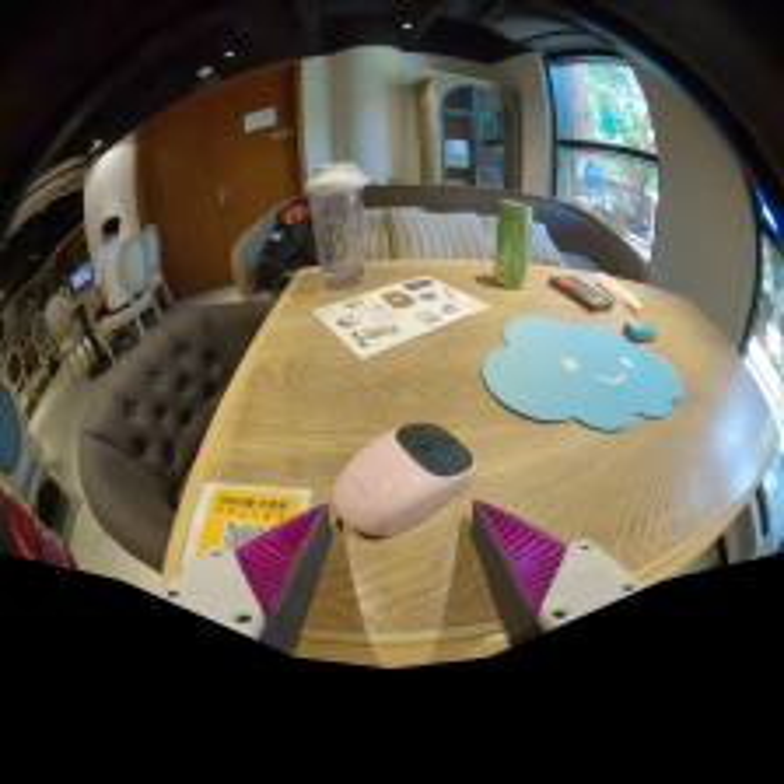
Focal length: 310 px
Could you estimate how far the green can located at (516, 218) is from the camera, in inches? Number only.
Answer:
15.6
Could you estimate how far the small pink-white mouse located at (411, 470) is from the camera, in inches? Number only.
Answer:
7.6
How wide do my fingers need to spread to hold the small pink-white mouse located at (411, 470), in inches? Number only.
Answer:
2.3
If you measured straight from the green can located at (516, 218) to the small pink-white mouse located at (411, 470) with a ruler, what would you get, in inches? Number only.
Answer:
16.6
